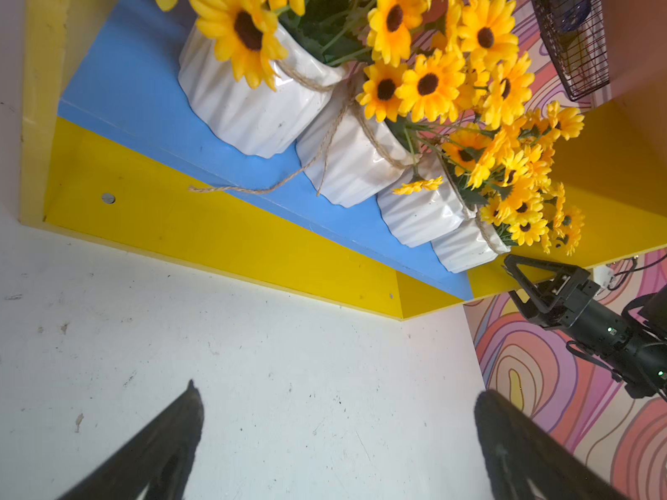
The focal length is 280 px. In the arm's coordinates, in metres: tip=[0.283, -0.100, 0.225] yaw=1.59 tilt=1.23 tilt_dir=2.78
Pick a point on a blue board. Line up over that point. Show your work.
Blue board: at (123, 99)
Going straight down, the gripper lands at: (142, 429)
Error right in the image ≈ -0.098 m
Error up in the image ≈ 0.137 m
Image right, in the arm's axes = (cos(yaw), sin(yaw)) = (cos(1.59), sin(1.59)) = (-0.019, 1.000)
Image up, in the arm's axes = (-sin(yaw), cos(yaw)) = (-1.000, -0.019)
Move = error right · image right + error up · image up = -0.098 · (-0.019, 1.000) + 0.137 · (-1.000, -0.019) = (-0.135, -0.101) m
Goal = tip + move = (0.283, -0.100) + (-0.135, -0.101) = (0.148, -0.201) m
Length of the move = √((-0.135)² + (-0.101)²) = 0.169 m
Already lined up (within 0.02 m)? 0.169 ≥ 0.02, so no
